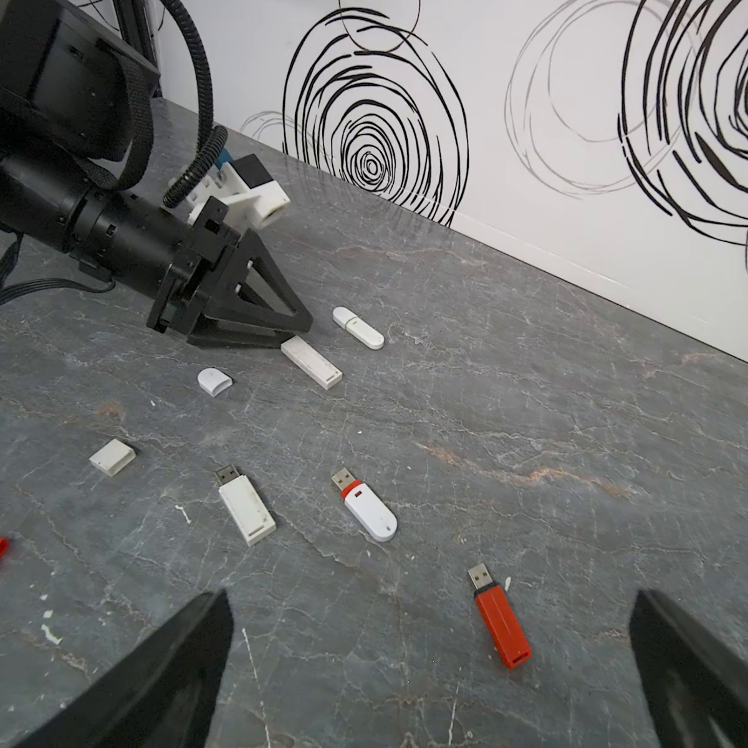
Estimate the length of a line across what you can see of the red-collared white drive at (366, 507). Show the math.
Actual size ≈ 5.7 cm
Edge pixels: (336, 472), (392, 537)
Apparent size = √((392 - 336)² + (537 - 472)²) = 86 px
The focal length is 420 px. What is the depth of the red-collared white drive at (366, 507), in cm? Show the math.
Depth = focal length · actual size / apparent size = 420 · 5.7 / 86 = 27.8 cm
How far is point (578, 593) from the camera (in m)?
0.273
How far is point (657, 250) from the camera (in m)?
0.526
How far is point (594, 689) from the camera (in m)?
0.236
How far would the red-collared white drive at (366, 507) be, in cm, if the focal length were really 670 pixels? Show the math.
Depth = focal length · actual size / apparent size = 670 · 5.7 / 86 = 44.4 cm
